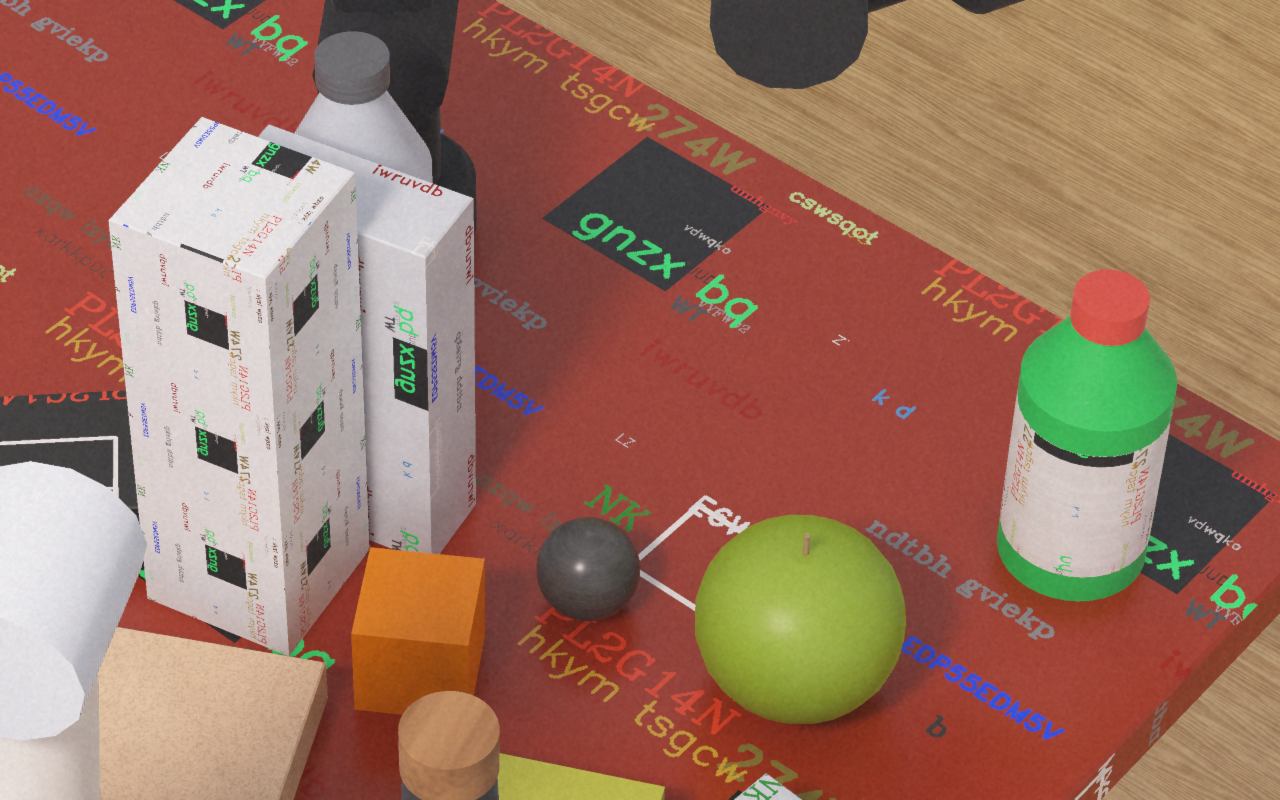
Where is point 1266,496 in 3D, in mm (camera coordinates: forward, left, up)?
(1585, -268, -41)

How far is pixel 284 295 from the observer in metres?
1.38

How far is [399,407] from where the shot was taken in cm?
148.5

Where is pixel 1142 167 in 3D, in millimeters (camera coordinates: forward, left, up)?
(3086, -419, 194)

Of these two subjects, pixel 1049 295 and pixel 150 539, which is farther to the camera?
pixel 1049 295

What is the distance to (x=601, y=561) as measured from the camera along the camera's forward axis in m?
1.50

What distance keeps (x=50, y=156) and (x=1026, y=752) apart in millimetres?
551

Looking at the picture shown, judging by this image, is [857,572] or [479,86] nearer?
[857,572]

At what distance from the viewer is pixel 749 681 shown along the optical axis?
144.9cm

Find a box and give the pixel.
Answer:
[244,381]

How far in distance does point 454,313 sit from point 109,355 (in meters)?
0.23

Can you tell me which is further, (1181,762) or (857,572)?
(1181,762)

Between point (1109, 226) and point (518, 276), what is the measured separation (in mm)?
1437

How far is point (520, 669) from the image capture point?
150.6cm

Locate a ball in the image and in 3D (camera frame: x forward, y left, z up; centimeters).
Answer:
(588,569), at (149.5, 2.1, -6.8)

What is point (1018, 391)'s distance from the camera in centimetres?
149.6

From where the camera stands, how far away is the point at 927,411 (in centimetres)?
161.5

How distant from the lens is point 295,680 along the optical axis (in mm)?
1467

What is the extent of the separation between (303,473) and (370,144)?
138 mm
